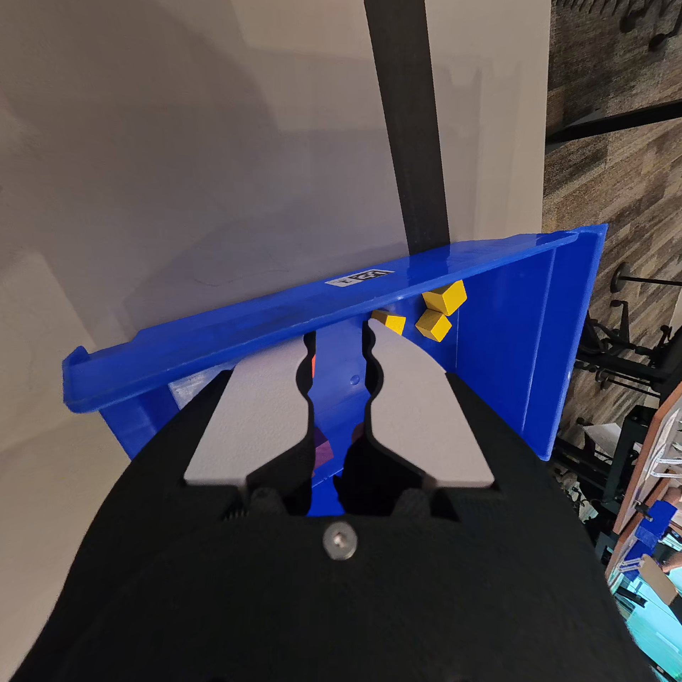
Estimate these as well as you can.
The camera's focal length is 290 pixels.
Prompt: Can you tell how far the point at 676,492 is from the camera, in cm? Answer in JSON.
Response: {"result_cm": 215.6}

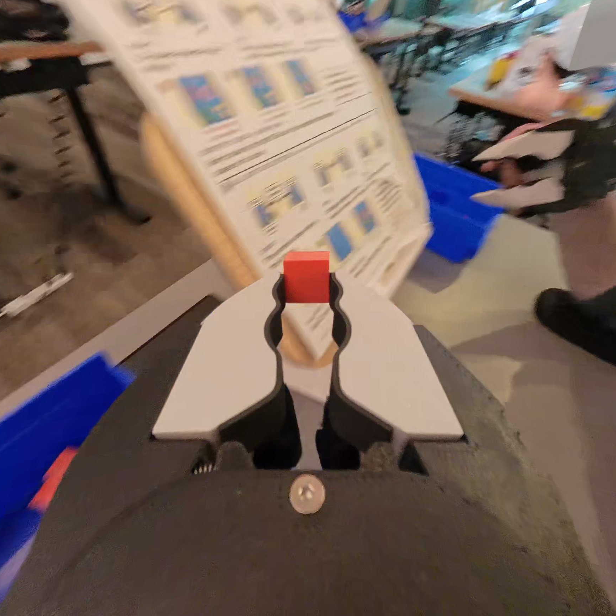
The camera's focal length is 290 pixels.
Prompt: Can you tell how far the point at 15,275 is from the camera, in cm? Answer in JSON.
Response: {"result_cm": 134.5}

